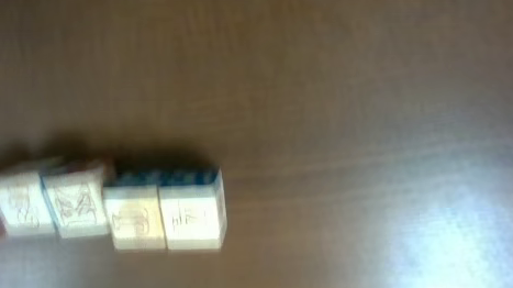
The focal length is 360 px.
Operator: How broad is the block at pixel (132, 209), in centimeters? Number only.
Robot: 2.8
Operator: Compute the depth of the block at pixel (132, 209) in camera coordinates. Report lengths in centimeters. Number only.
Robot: 18.0
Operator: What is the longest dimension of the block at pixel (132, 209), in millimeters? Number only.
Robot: 41
